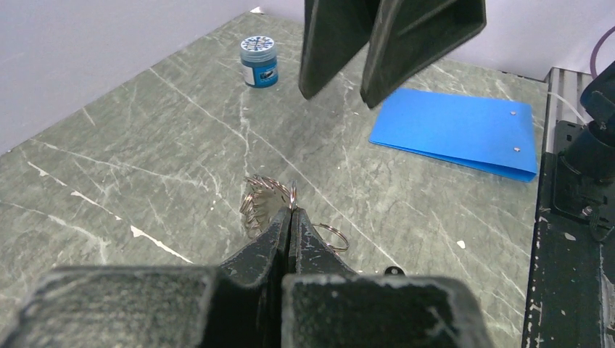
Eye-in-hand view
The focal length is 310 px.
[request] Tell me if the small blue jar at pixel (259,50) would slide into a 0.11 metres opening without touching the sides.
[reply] Yes
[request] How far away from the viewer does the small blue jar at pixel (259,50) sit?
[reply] In camera coordinates, the small blue jar at pixel (259,50) has a depth of 53.1 centimetres.
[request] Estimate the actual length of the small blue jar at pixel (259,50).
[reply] At full length, the small blue jar at pixel (259,50) measures close to 8.7 centimetres.
